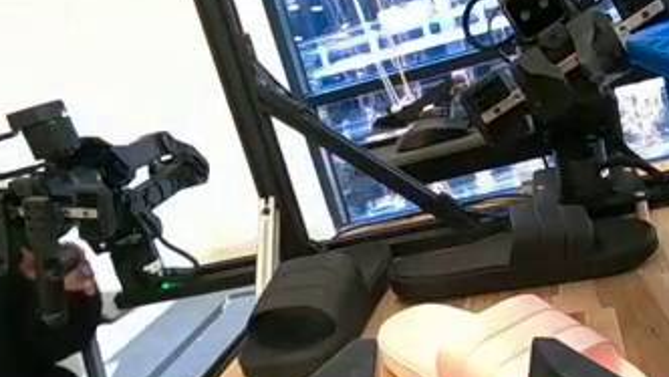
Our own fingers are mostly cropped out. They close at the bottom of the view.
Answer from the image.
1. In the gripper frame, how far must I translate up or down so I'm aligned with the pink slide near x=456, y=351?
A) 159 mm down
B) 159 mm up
A
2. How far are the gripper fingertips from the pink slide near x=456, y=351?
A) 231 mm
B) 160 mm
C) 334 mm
C
